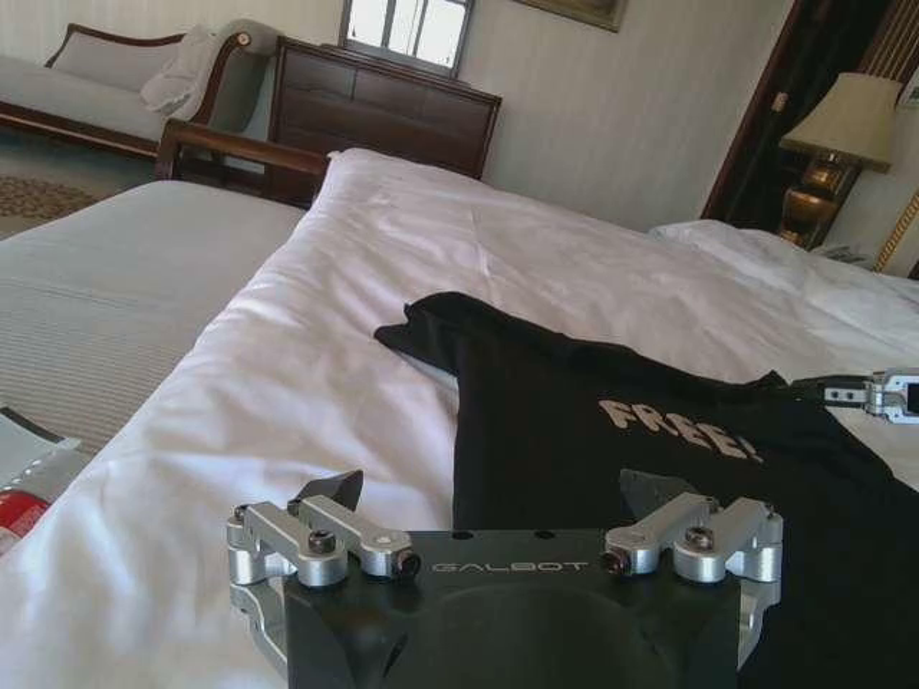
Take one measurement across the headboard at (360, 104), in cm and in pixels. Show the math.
Real size: about 114.5 cm
Endpoints: (274, 89), (493, 129)
Apparent size = sqrt((493 - 274)^2 + (129 - 89)^2) = 223 px
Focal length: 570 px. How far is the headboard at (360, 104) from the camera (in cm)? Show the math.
Distance = focal length * real size / apparent size = 570 * 114.5 / 223 = 292.7 cm
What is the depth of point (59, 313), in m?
0.77
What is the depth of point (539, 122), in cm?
347.6
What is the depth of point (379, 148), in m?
3.04
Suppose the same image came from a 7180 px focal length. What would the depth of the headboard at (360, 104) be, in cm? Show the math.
Distance = focal length * real size / apparent size = 7180 * 114.5 / 223 = 3686.6 cm
